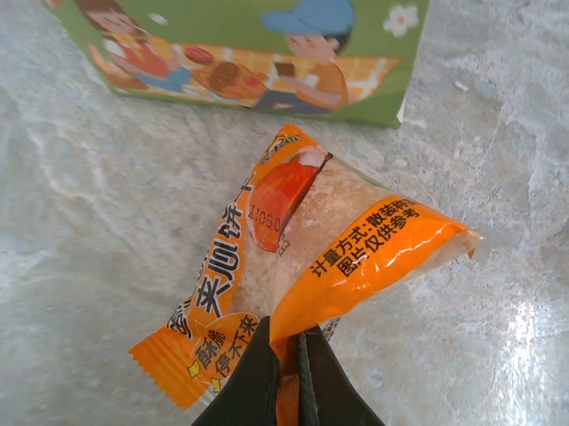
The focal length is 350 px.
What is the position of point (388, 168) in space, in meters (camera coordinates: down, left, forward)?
(-0.027, -0.061, 0.201)

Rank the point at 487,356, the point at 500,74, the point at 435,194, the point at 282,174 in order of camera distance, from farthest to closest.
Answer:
the point at 500,74, the point at 435,194, the point at 487,356, the point at 282,174

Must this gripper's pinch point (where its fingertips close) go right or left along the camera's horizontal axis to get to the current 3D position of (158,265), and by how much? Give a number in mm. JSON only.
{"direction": "left", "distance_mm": 74}

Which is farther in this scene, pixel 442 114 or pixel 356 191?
pixel 442 114

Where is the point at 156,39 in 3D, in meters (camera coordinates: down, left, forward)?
(-0.086, 0.062, 0.169)

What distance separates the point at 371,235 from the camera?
73 millimetres

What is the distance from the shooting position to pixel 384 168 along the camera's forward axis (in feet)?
0.661

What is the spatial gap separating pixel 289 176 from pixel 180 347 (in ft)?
0.283

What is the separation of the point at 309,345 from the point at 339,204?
0.032 m

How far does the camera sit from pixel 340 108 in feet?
0.633

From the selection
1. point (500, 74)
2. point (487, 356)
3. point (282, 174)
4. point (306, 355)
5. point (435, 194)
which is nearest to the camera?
point (306, 355)

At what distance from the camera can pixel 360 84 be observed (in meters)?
0.173

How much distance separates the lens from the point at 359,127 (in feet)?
0.701

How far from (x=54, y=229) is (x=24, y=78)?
14.9 centimetres

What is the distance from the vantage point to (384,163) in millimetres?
202

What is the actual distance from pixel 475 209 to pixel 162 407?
19.1 centimetres

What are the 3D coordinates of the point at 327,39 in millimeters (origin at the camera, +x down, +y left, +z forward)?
(-75, -19, 147)

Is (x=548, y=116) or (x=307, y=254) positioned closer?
(x=307, y=254)

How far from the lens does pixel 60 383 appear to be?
0.187 m

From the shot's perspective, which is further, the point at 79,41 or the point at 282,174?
the point at 79,41

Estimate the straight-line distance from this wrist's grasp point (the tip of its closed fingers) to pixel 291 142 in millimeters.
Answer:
59

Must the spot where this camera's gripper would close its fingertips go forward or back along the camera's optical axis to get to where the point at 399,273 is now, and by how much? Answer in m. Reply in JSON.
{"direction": "back", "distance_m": 0.025}

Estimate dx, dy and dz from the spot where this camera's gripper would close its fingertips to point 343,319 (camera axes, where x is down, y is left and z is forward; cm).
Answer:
(2.0, -2.9, 8.0)

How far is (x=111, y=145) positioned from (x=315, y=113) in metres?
0.143

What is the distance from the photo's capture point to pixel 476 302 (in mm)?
168

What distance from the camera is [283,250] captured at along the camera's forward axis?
8.5 centimetres

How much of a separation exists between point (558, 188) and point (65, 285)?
0.928ft
